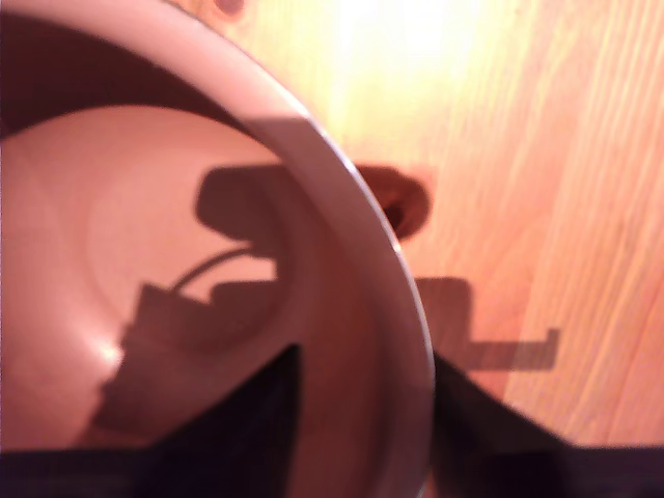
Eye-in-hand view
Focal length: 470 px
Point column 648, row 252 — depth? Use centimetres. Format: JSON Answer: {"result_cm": 19.7}
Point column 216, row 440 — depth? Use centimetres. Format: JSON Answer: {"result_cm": 8.3}
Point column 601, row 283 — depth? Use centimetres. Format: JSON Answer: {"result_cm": 20.2}
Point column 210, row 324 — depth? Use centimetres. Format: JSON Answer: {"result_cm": 21.0}
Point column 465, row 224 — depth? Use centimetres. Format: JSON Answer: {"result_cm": 19.9}
